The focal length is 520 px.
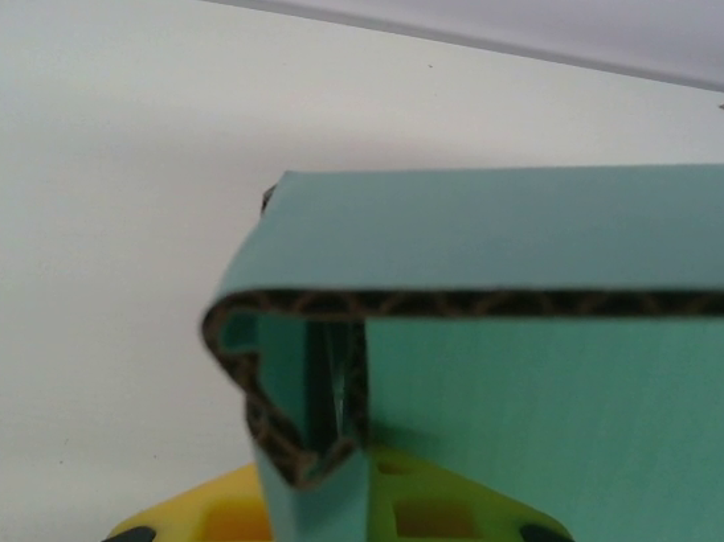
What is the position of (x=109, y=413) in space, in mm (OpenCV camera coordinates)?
(-110, 62, 218)

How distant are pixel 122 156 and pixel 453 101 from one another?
0.23m

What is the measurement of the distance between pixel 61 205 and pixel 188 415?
134 mm

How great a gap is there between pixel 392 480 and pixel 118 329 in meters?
0.20

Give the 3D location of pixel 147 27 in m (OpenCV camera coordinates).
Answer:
(-0.149, -0.170, 0.354)

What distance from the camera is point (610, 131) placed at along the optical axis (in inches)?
16.27

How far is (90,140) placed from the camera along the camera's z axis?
11.48 inches

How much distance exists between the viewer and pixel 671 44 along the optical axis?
1.593 feet

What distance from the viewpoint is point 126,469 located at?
208mm

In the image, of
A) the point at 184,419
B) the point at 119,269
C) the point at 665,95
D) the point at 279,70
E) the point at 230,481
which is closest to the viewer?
the point at 230,481

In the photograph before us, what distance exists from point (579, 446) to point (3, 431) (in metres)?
0.22

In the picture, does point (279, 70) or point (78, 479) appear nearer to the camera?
point (78, 479)

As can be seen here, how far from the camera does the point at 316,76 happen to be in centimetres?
36.7

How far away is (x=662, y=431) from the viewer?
0.297 feet

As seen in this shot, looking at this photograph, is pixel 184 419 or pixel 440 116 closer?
pixel 184 419

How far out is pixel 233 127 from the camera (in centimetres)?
32.3

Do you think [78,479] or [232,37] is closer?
[78,479]

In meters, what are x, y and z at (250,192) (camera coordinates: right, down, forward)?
(-0.065, -0.046, 0.299)

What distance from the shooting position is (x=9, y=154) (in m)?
0.27

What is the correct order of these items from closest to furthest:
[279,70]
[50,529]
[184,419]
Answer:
1. [50,529]
2. [184,419]
3. [279,70]

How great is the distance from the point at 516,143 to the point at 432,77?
3.25 inches

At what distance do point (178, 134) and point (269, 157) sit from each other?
0.06 m

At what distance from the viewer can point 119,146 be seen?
0.29 m
